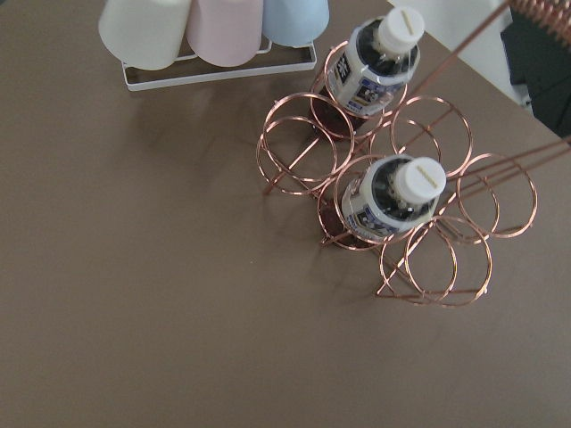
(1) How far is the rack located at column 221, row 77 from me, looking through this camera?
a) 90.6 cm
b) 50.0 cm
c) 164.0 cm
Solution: b)
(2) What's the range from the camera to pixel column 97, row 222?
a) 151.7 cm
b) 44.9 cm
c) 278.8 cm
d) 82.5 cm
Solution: b)
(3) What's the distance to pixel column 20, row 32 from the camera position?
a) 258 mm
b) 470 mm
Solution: b)
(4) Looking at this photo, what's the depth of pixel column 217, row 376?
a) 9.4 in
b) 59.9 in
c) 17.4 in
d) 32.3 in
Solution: c)
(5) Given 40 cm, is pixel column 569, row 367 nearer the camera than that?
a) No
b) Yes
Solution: a)
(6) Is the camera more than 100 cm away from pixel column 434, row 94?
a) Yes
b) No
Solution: b)
